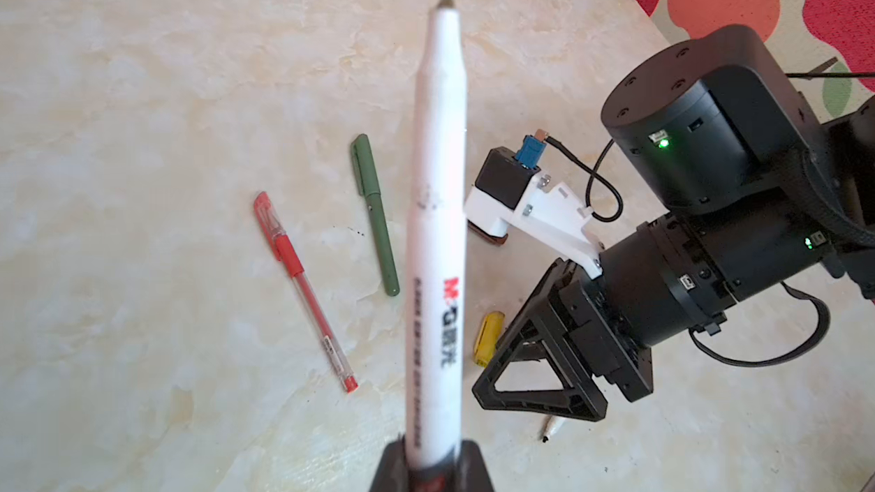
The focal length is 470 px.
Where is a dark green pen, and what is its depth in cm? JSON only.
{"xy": [362, 156], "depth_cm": 40.1}
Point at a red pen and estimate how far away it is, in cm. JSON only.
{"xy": [274, 232], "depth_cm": 34.4}
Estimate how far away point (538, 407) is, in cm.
26.0
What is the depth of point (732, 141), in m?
0.195
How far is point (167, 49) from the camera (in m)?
0.399
